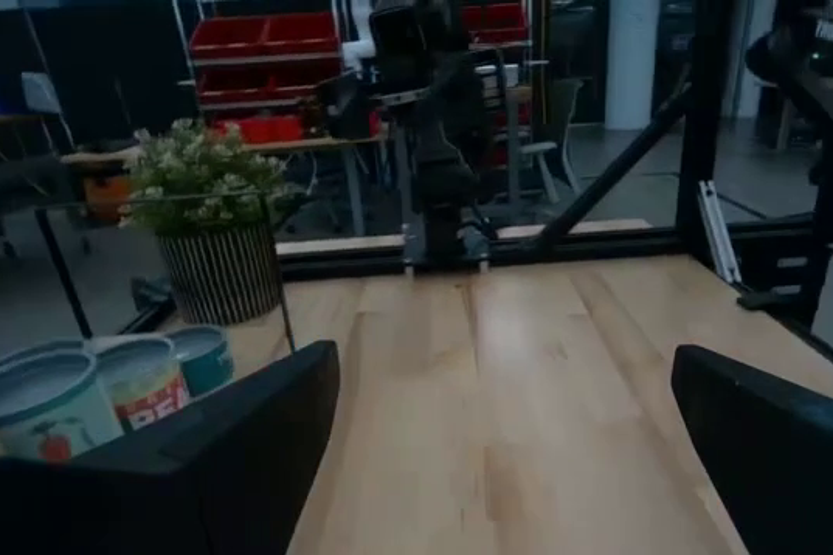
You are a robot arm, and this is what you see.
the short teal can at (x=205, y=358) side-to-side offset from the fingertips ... left: 225 millimeters
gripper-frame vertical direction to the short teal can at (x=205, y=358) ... down
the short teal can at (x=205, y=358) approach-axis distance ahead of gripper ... 260 millimeters
